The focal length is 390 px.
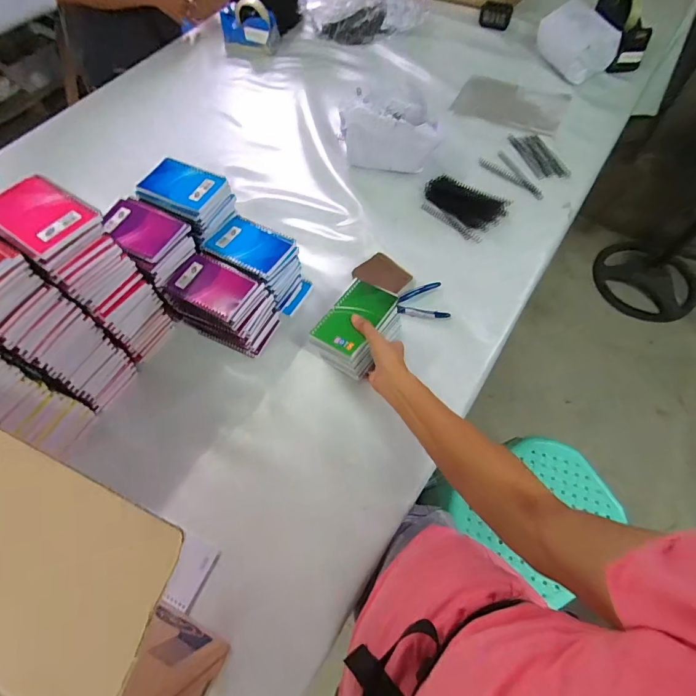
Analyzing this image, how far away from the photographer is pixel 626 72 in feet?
3.49

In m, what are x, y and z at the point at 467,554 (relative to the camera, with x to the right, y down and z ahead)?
(0.137, 0.237, 0.444)

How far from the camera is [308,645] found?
1.761ft

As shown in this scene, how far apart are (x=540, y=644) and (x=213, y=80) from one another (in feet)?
4.69

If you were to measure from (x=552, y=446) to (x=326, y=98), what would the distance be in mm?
1067

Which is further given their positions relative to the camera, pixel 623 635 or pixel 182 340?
pixel 182 340

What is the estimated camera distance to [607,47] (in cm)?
100.0

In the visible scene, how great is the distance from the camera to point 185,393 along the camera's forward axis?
2.169ft

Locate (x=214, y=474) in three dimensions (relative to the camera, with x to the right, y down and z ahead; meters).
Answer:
(-0.208, 0.198, 0.602)

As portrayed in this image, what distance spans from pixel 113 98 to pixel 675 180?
184.6cm

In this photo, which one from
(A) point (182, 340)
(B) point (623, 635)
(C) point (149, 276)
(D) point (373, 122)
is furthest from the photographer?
(D) point (373, 122)

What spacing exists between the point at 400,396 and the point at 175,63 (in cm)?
124.7

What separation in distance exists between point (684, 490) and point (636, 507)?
0.20 metres

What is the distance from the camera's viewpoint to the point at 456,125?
0.96 metres

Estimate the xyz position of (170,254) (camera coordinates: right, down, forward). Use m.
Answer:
(-0.283, -0.149, 0.615)

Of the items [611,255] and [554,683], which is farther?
[611,255]

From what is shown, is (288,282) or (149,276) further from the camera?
(288,282)

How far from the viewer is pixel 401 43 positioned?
3.995 feet

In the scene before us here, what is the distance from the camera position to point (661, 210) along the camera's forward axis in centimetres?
142.2

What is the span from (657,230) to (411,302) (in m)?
1.33

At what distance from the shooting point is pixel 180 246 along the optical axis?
2.068 ft

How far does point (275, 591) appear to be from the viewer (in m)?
0.56

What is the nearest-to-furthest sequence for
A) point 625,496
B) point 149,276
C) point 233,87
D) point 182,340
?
point 149,276
point 182,340
point 233,87
point 625,496
